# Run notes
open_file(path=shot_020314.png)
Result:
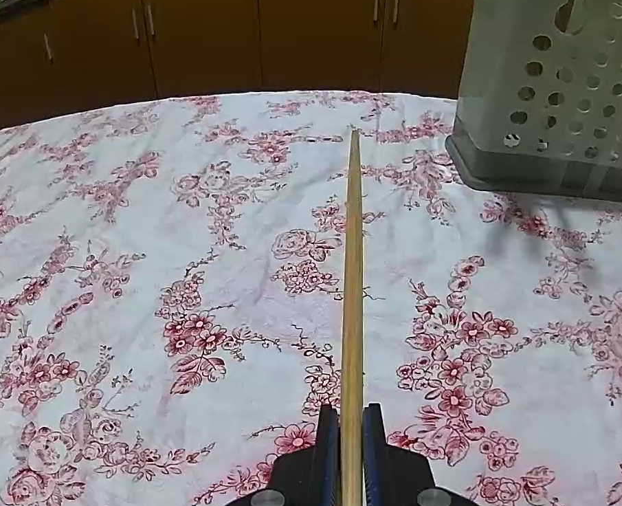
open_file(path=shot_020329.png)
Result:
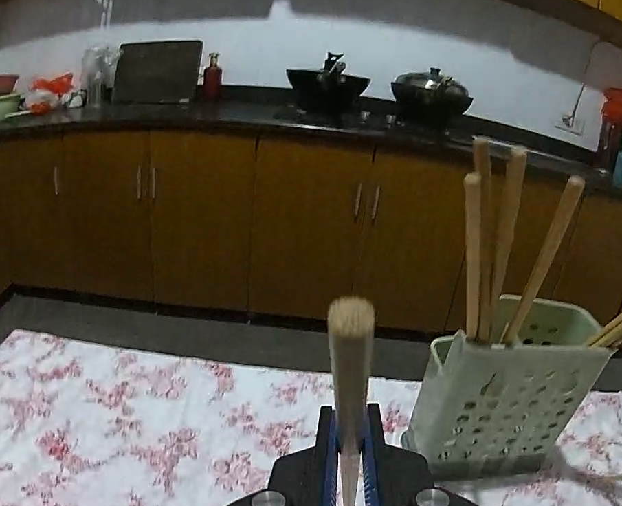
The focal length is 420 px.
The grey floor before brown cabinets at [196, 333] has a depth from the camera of 155.4 centimetres.
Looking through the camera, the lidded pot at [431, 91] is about 142.2 centimetres away.
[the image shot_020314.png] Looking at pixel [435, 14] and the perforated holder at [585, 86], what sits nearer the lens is the perforated holder at [585, 86].
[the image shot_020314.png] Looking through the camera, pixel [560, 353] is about 14.2 centimetres away.
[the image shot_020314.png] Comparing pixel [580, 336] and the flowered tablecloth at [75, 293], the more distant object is the flowered tablecloth at [75, 293].
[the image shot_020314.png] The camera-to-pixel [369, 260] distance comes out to 18.1 centimetres.
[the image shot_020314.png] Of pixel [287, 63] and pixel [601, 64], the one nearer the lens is pixel [601, 64].
